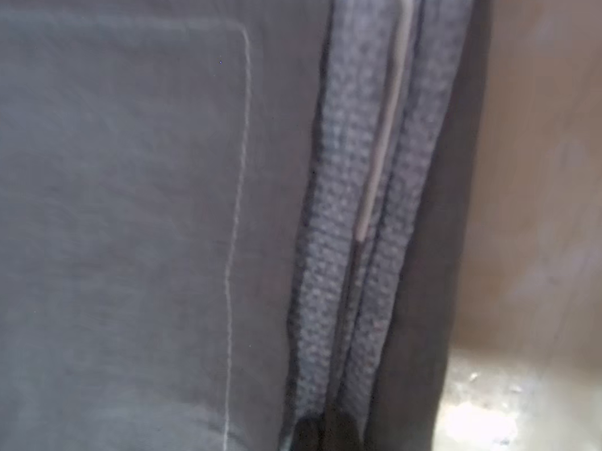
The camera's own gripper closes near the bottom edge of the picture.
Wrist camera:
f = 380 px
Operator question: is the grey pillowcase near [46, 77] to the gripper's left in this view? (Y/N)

Y

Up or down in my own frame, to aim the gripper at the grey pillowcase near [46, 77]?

Shift up.

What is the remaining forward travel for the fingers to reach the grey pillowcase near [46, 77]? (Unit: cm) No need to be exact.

Around 3 centimeters to go.

